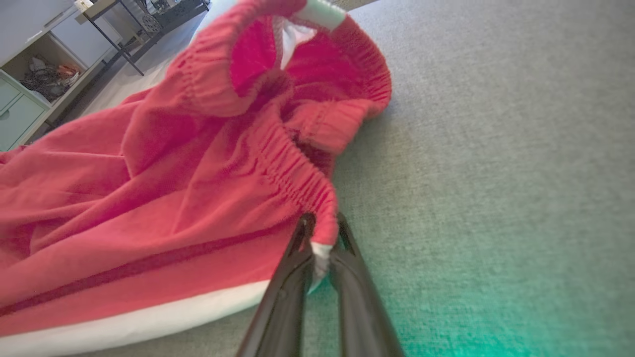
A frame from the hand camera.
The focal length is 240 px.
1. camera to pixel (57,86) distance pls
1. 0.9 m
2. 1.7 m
2
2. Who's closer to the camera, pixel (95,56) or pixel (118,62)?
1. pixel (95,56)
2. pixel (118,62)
1
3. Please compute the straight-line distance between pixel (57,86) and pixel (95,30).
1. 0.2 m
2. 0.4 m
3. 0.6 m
3
